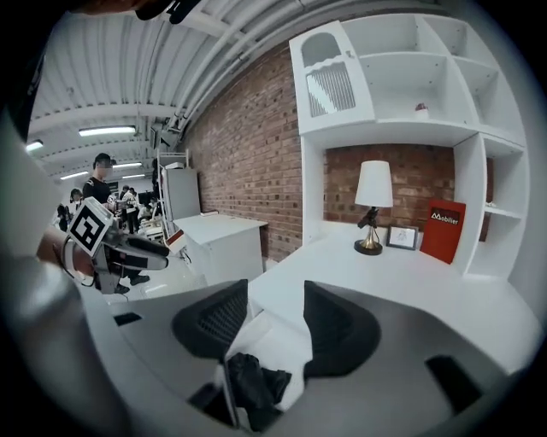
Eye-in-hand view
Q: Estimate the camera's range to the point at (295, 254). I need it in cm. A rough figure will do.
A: 53
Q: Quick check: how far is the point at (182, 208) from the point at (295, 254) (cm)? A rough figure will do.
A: 211
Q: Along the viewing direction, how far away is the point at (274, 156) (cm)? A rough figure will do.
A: 98
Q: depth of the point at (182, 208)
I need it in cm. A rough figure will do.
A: 186
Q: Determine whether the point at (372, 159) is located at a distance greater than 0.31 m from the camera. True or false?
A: True
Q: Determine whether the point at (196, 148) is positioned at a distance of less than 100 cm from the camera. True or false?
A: False
